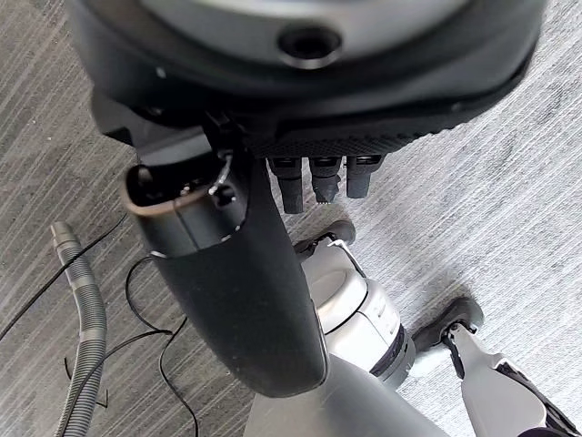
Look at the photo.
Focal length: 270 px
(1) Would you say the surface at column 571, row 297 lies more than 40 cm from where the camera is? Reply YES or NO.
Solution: YES
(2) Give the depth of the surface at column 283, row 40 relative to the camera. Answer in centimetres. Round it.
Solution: 4 cm
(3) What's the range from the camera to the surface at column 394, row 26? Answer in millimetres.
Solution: 41 mm
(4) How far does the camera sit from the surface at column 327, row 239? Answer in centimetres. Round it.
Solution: 53 cm
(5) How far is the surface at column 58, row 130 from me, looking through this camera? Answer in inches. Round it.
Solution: 23 in
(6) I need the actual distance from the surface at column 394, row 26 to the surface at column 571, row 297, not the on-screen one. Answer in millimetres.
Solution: 761 mm
